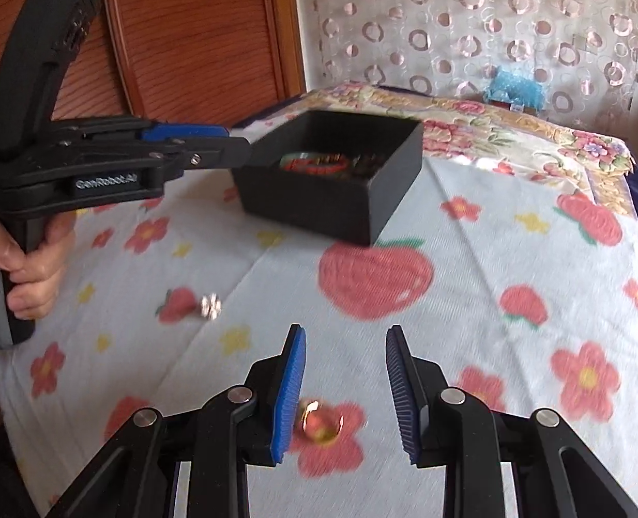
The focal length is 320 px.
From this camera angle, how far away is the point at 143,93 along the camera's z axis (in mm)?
777

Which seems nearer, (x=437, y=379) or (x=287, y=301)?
(x=437, y=379)

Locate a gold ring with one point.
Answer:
[318,419]

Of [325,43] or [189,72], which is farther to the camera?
[325,43]

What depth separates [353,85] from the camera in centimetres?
137.4

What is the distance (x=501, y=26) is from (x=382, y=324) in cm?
203.6

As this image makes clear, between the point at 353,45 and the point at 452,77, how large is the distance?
0.714 meters

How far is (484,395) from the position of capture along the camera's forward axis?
0.140m

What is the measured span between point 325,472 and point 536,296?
0.170m

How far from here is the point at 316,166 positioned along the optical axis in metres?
0.273

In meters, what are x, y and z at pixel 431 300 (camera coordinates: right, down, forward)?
(0.071, 0.026, 0.191)

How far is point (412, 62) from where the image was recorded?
1.723 metres

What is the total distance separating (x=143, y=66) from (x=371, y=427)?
105.9 cm

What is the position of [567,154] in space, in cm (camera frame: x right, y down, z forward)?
(87.4, -37.5, 83.0)

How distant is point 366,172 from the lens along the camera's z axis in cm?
26.5

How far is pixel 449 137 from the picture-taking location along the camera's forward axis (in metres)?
0.974

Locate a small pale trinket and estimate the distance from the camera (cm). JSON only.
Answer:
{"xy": [211, 307], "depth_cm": 20.7}

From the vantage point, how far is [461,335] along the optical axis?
16.9 centimetres

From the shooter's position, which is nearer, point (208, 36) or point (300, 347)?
point (300, 347)
